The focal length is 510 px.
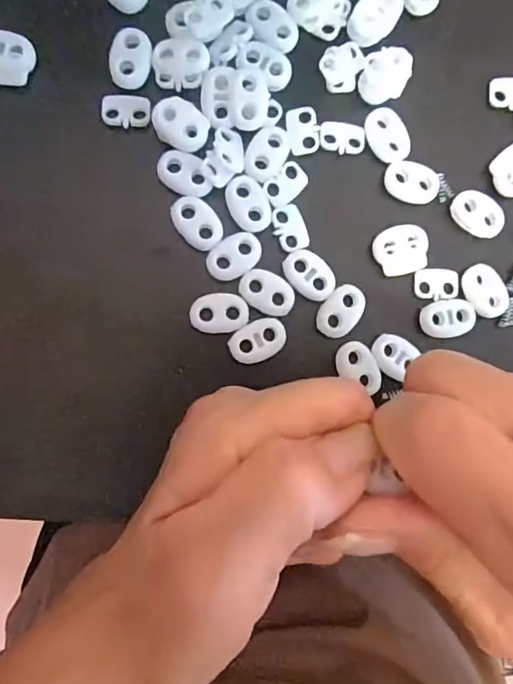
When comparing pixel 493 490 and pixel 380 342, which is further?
pixel 380 342

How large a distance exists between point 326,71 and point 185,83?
5.7cm

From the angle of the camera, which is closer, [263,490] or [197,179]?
[263,490]

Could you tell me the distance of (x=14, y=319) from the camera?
0.715ft

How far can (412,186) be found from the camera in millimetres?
208

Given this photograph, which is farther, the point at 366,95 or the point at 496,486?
the point at 366,95

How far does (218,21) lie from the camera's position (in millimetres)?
197

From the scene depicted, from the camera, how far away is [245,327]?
19.9 centimetres

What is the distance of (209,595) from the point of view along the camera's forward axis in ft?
0.376

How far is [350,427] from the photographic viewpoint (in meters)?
0.138

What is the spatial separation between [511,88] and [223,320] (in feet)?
0.512

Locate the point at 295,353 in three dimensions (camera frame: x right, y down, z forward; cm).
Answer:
(1.6, 0.5, 20.3)

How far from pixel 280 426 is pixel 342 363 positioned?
0.253 ft

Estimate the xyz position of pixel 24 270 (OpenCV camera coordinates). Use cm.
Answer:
(-9.9, -3.1, 21.8)

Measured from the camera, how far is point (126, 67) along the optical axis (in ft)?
0.646

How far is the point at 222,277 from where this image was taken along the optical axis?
0.200m

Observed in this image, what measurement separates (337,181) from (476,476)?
0.134 meters

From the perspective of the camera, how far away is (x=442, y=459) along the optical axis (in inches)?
4.70

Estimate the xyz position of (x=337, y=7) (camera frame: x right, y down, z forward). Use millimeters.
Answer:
(32, -134, 205)

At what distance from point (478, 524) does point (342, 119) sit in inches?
6.33
